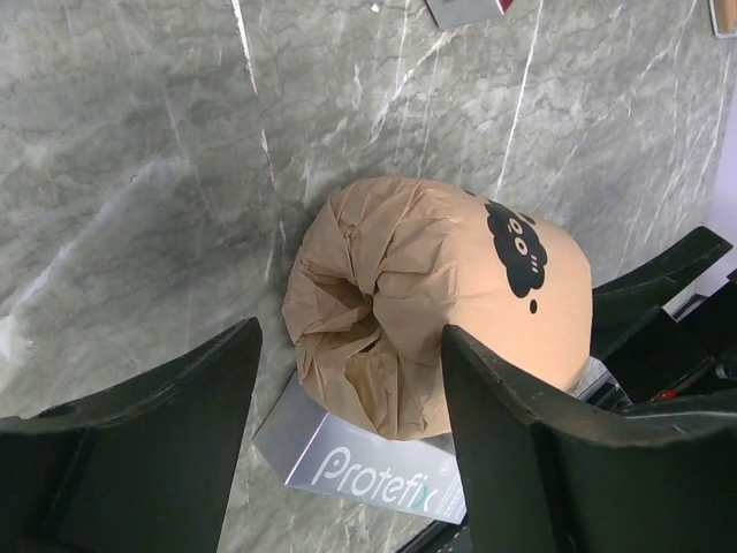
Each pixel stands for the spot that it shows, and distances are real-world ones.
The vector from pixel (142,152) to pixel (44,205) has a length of 3.7 cm.
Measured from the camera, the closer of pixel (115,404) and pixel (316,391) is pixel (115,404).
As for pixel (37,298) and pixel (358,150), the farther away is pixel (358,150).
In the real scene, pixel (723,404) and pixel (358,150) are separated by 19.9 cm, point to point.
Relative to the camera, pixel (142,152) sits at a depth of 16.7 cm.
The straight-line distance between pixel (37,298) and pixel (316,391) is 10.9 cm.
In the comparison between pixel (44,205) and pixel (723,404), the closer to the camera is pixel (44,205).
